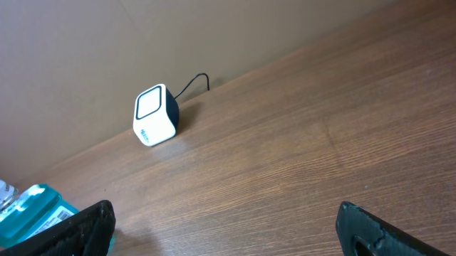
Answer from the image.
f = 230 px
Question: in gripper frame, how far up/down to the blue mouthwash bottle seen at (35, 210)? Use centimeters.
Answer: 14.2 cm down

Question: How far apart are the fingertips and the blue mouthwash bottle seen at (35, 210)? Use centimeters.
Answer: 31.2 cm

